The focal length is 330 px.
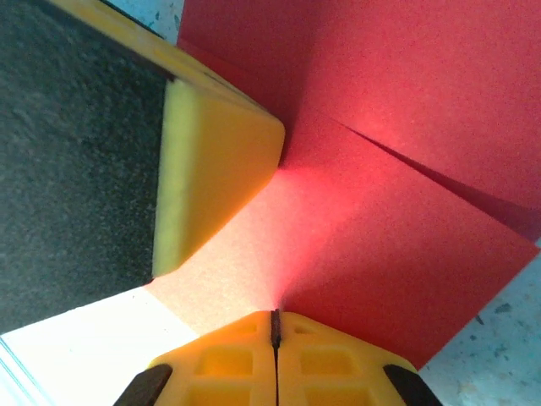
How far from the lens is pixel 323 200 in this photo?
80 millimetres

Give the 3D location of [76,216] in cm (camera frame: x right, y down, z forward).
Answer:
(-2.8, 0.1, 4.6)

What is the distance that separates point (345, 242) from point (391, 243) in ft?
0.036

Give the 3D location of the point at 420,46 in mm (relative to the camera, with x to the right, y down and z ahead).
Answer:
(28, -30, 62)

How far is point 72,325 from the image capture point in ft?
0.579

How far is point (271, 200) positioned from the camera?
8.7cm

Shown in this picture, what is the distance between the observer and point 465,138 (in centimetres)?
6.2

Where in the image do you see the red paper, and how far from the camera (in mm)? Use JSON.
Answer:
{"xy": [406, 237], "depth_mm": 71}

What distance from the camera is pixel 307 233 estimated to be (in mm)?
84

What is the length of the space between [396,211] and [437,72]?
2.8 cm

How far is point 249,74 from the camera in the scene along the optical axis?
0.267 ft

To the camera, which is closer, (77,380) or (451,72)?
(451,72)

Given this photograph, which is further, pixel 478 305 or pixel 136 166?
pixel 478 305

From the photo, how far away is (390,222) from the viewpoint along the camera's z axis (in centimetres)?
7.2

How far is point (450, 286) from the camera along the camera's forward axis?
69 mm

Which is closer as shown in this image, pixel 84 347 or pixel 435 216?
pixel 435 216

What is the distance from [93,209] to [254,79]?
51mm

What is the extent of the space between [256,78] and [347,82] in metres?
0.023
